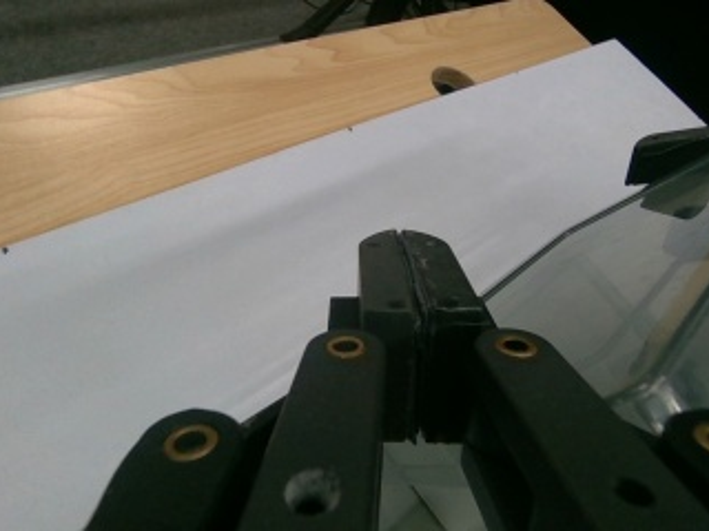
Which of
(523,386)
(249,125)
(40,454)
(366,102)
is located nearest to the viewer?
(523,386)

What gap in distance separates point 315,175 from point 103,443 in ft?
0.567

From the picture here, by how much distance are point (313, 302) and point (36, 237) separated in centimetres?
12.8

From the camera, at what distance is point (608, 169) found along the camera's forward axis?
0.390 metres

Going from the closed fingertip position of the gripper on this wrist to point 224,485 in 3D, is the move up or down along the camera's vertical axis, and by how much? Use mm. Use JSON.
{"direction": "down", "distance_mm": 18}

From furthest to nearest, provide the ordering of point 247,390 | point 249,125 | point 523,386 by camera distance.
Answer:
1. point 249,125
2. point 247,390
3. point 523,386

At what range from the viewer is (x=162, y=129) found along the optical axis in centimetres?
28.5

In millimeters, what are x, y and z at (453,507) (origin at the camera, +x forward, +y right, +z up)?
(210, 43, -106)

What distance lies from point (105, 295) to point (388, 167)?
0.590 ft

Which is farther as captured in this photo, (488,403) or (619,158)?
(619,158)

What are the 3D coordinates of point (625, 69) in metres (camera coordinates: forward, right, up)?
(0.488, 0.276, 0.200)

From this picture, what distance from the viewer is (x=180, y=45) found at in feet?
4.178

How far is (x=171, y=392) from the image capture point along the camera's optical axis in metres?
0.198

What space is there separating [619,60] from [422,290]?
0.526 metres

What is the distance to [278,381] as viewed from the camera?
21.5cm

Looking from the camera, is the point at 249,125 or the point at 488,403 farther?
the point at 249,125

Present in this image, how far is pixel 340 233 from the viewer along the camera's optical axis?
26.7cm

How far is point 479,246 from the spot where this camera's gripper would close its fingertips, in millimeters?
199

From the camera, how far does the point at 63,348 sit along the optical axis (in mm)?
191

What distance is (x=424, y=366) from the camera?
0.266 feet

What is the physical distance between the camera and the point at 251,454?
0.061 meters

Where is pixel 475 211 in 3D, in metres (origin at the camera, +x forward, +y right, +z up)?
(0.313, 0.078, 0.035)

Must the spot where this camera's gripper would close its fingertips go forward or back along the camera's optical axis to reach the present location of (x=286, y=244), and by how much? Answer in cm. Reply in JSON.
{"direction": "forward", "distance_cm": 13.9}

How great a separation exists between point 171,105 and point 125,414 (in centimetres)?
19.3

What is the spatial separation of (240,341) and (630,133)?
39.7 centimetres

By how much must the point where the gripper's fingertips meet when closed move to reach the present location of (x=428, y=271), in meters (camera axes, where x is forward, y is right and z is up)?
(-0.017, 0.006, 0.005)

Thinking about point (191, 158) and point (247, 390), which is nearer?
point (247, 390)
